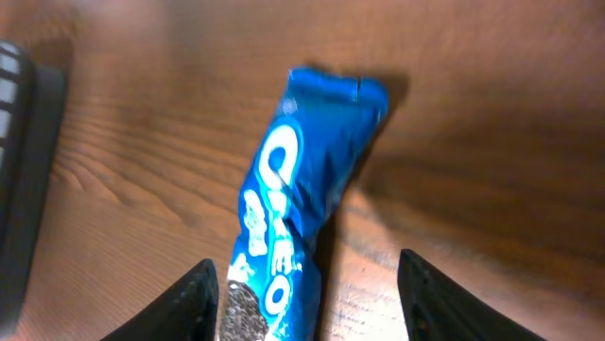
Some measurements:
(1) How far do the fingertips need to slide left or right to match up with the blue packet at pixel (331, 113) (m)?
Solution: 0.014 m to the right, roughly.
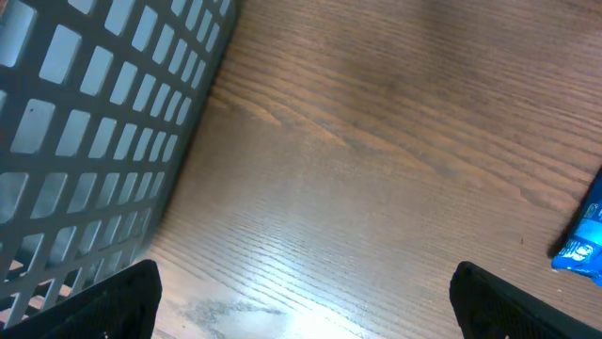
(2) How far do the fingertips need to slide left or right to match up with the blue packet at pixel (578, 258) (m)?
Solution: 0.242 m to the right, roughly.
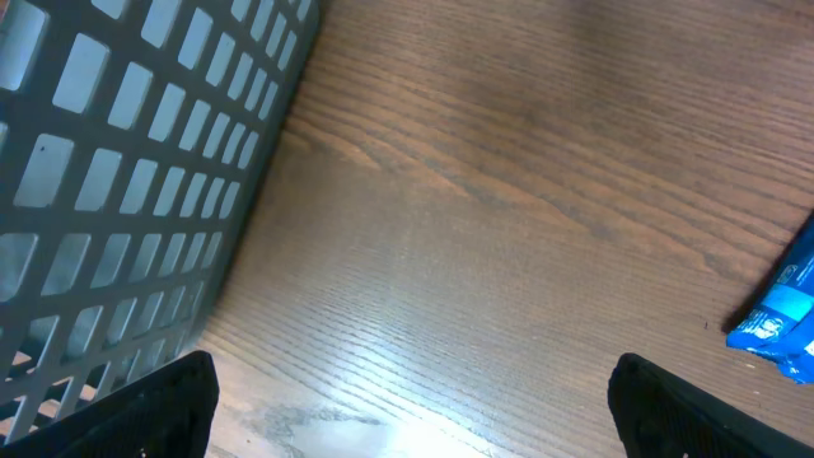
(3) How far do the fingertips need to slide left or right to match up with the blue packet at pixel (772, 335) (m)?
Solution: 0.235 m to the right, roughly.
